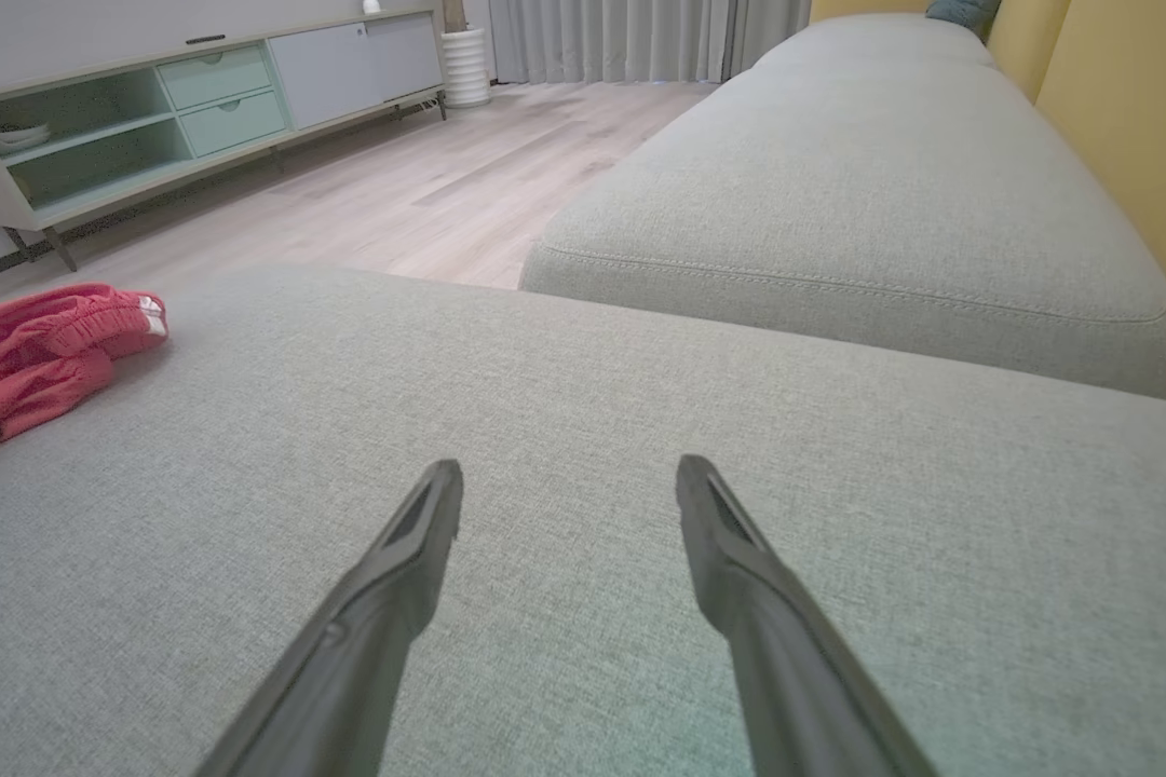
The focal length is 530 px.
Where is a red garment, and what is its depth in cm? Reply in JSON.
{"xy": [1, 363], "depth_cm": 28.7}
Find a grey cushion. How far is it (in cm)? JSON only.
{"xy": [999, 510], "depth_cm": 17.9}
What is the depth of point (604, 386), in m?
0.259
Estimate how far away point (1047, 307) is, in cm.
37.1
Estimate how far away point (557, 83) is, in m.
3.519
